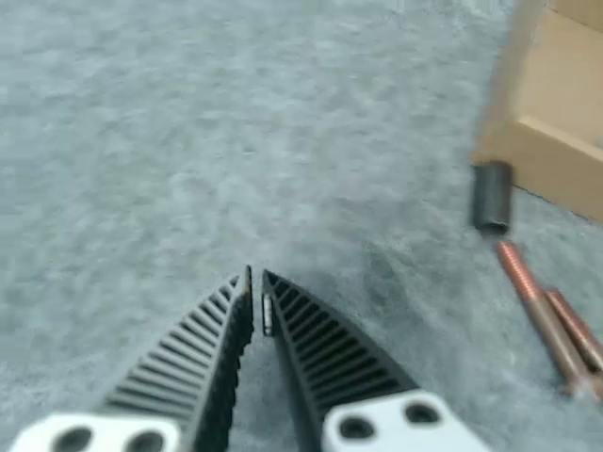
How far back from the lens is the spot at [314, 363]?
Around 9.3 cm
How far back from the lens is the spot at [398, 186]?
Around 20.7 cm
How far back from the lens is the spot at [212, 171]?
Around 19.8 cm
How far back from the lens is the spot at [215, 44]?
Around 22.7 cm
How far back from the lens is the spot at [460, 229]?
Around 20.2 cm
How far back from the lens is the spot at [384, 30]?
Around 24.9 cm
